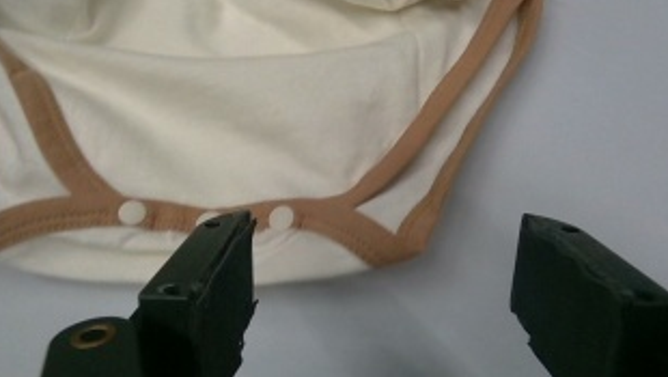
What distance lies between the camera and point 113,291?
0.157m

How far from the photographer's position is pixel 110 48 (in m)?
0.195

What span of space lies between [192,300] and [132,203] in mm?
104

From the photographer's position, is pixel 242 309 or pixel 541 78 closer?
pixel 242 309

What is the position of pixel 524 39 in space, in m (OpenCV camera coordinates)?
(0.076, -0.059, 0.188)

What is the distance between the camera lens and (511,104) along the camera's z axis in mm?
180

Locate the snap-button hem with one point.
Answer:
(205,214)

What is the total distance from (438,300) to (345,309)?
0.094 ft

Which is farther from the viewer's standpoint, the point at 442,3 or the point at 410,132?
the point at 442,3

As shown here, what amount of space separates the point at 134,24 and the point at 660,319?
219mm

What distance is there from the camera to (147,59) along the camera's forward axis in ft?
0.617

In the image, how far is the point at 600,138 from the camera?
167mm

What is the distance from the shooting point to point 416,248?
146 millimetres

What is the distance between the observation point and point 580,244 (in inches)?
3.25

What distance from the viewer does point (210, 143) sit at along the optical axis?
17.6cm

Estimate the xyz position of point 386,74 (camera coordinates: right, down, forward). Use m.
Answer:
(0.021, -0.044, 0.184)

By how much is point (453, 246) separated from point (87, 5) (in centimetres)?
18.8
